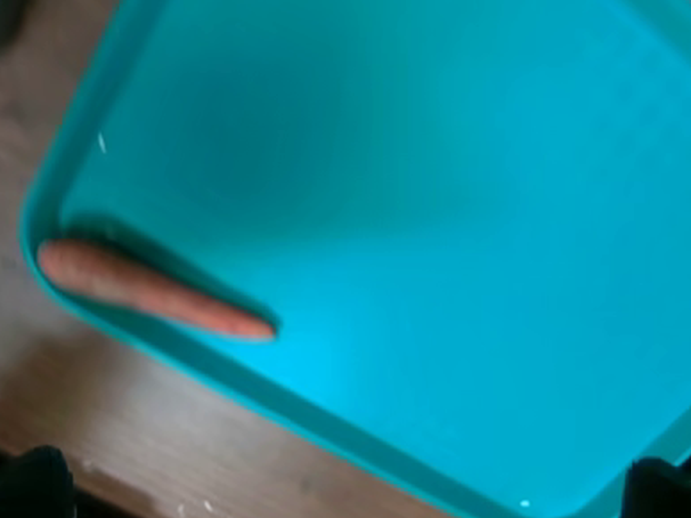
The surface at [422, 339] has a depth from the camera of 34.1cm.
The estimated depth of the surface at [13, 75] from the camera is 28.4cm.
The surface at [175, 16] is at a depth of 27.5cm.
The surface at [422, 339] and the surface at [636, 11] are 20.1cm apart.
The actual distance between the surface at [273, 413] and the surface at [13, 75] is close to 22.5cm.
